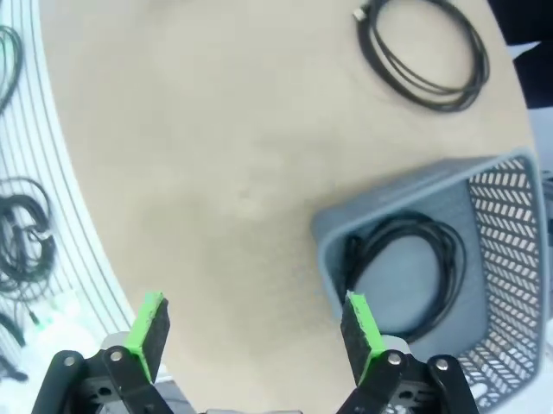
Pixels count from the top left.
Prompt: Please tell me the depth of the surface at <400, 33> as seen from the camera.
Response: From the viewpoint of this photo, the surface at <400, 33> is 30.4 cm away.

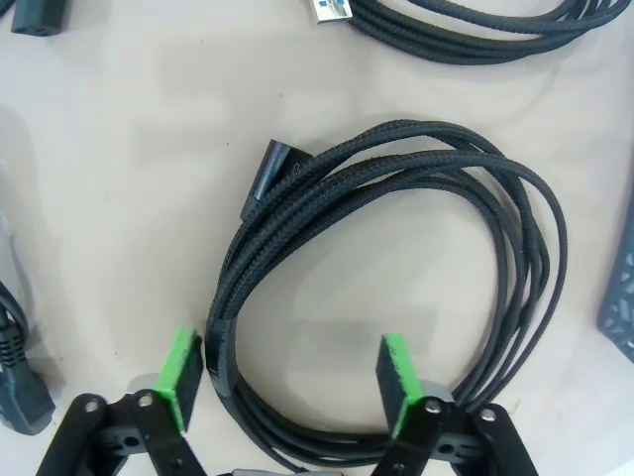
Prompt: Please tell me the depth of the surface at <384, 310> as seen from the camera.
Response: From the viewpoint of this photo, the surface at <384, 310> is 15.3 cm away.

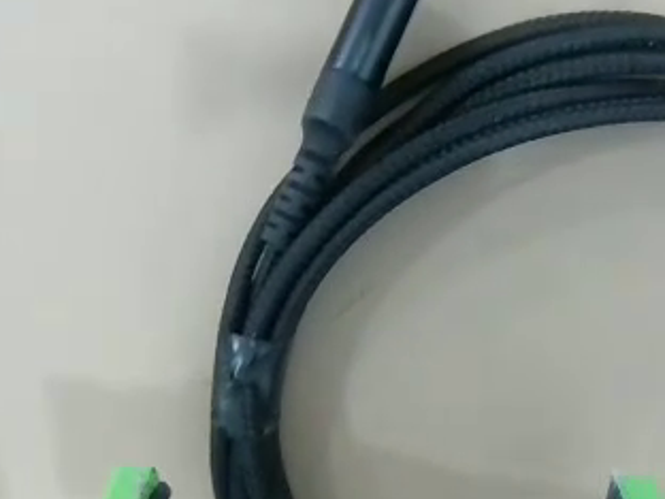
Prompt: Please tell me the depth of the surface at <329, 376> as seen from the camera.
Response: From the viewpoint of this photo, the surface at <329, 376> is 15.6 cm away.

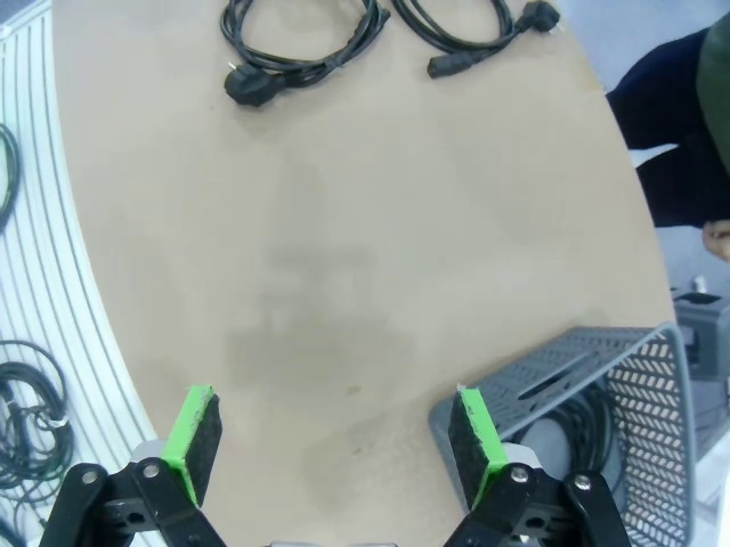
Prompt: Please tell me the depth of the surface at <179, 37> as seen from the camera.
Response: From the viewpoint of this photo, the surface at <179, 37> is 33.8 cm away.

